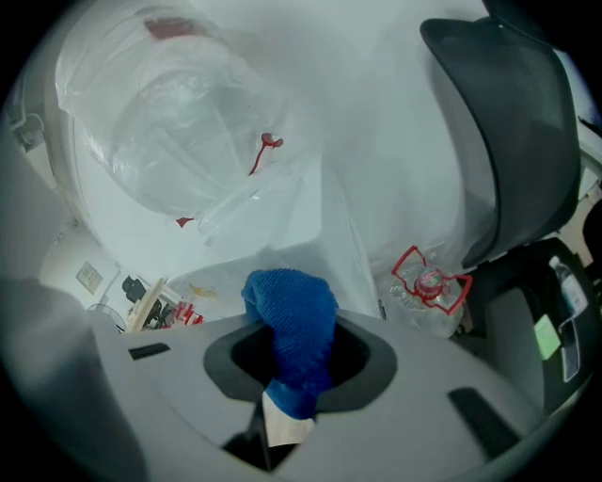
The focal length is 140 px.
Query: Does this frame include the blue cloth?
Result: Yes
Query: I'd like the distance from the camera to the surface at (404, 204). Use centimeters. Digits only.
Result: 31.5
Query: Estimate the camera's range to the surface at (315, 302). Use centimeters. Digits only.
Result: 7.6
